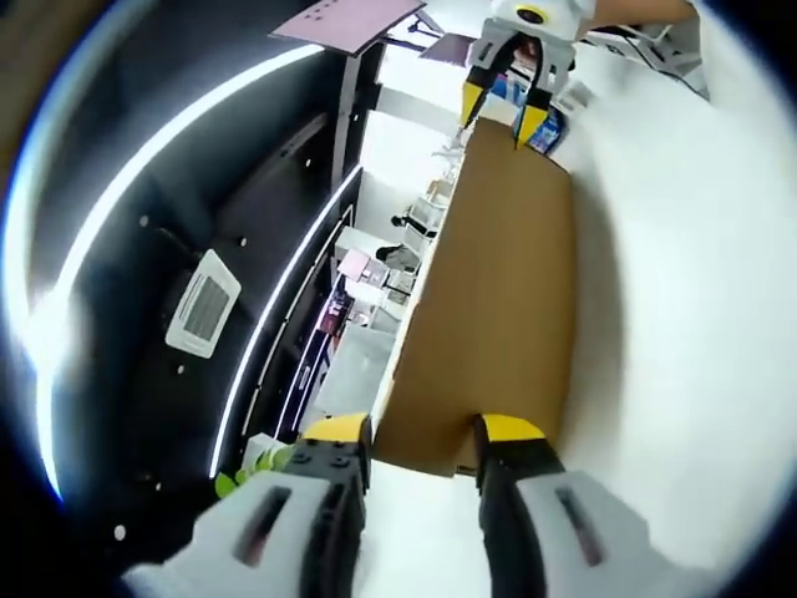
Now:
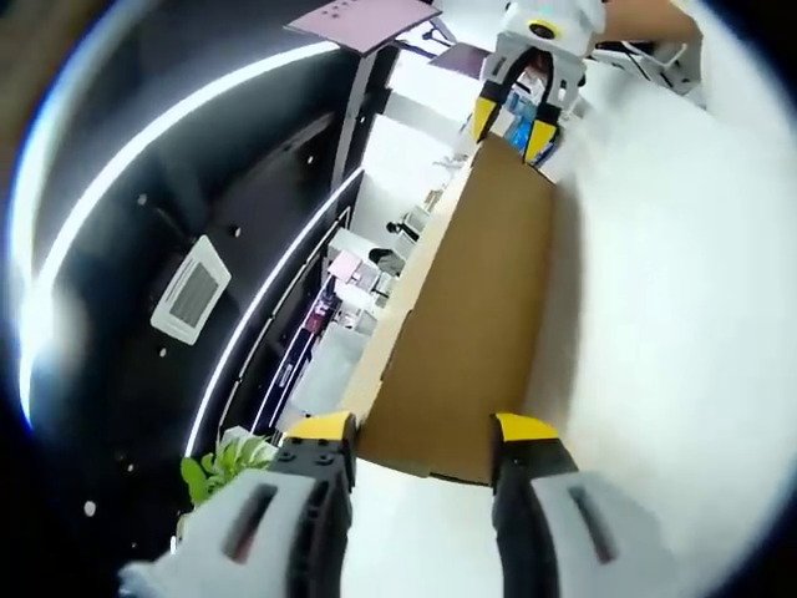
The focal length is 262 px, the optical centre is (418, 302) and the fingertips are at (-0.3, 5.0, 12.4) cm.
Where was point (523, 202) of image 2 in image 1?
[535, 189]
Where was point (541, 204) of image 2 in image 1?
[557, 193]
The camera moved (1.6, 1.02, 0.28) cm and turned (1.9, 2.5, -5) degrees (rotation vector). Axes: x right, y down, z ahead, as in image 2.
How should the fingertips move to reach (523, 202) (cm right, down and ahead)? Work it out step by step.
Match in image 1: (535, 189)
Lens distortion: too large to triangulate
Estimated depth: about 19.9 cm
Right of the camera: about 9.0 cm
Down from the camera: about -8.5 cm
From the fingertips = (right, down, depth) - fingertips = (9.0, -8.5, 19.9) - (-0.3, 5.0, 12.4) = (9.3, -13.5, 7.5) cm
Would the fingertips close on that exact spot? no
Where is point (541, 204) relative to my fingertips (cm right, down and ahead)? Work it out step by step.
Match in image 1: (557, 193)
Lens distortion: too large to triangulate
Estimated depth: about 21.0 cm
Right of the camera: about 11.3 cm
Down from the camera: about -9.0 cm
From the fingertips = (right, down, depth) - fingertips = (11.3, -9.0, 21.0) - (-0.3, 5.0, 12.4) = (11.6, -14.0, 8.6) cm
Would the fingertips close on that exact spot? no
